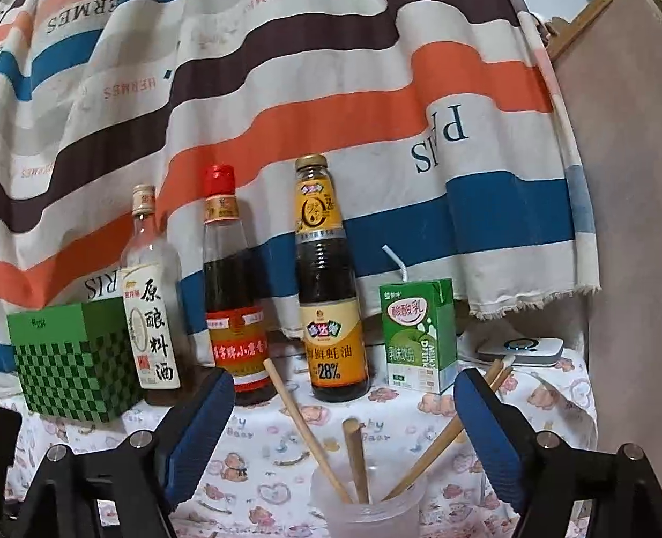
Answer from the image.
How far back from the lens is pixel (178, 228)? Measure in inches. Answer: 13.9
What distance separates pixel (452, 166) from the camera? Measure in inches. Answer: 10.3
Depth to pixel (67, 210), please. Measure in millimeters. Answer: 336
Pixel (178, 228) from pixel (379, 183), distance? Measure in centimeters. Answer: 23.6
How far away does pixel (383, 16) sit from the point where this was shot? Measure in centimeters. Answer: 33.5
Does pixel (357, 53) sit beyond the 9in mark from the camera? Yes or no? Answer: yes
